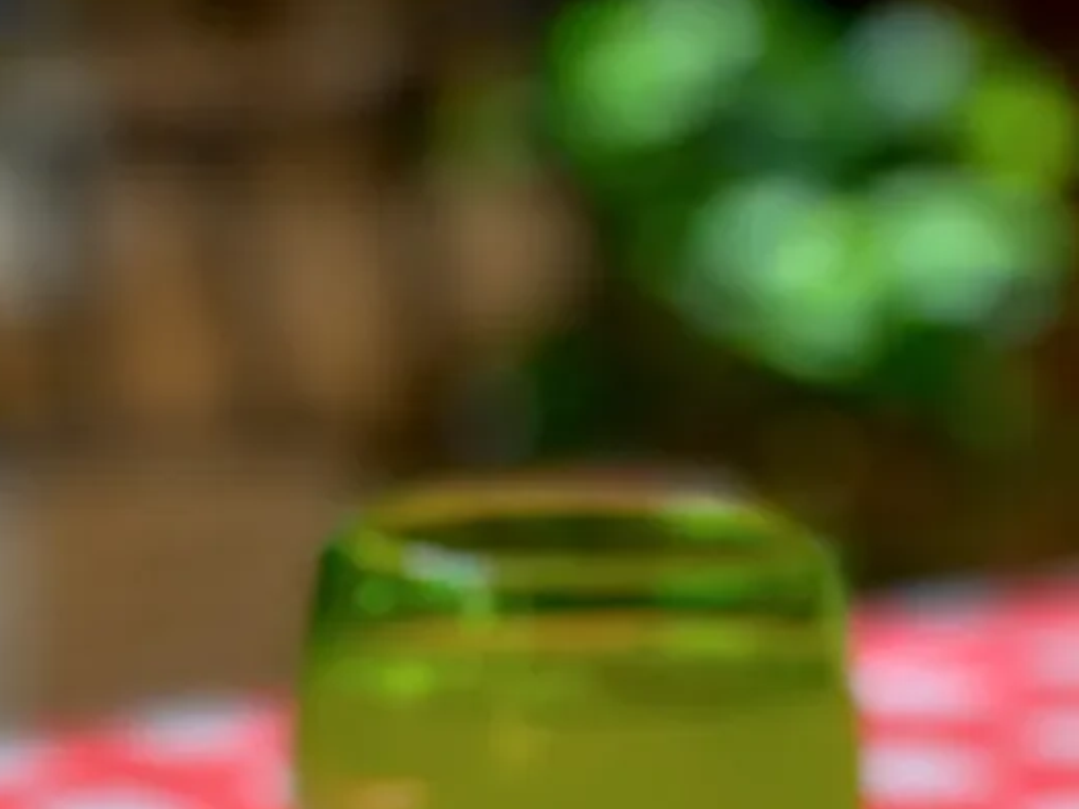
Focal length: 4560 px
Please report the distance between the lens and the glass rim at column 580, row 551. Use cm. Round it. 71 centimetres
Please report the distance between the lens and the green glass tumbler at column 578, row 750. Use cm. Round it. 69 centimetres
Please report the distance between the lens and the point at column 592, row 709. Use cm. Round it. 69 centimetres
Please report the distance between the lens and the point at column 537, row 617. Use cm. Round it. 69 centimetres
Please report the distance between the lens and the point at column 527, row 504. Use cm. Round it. 71 centimetres
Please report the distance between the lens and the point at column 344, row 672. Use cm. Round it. 71 centimetres
